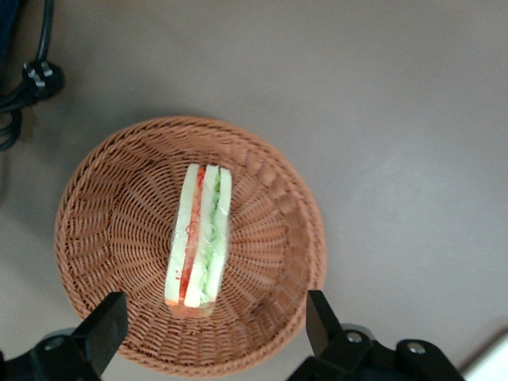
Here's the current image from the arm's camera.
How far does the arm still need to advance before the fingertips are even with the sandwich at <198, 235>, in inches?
~4.7 in
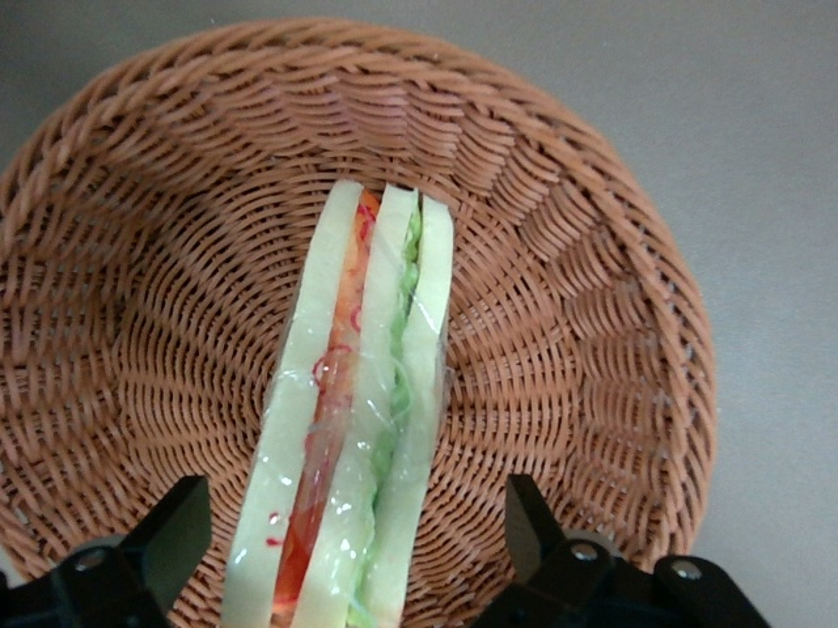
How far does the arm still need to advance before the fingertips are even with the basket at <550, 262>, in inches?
~2.1 in
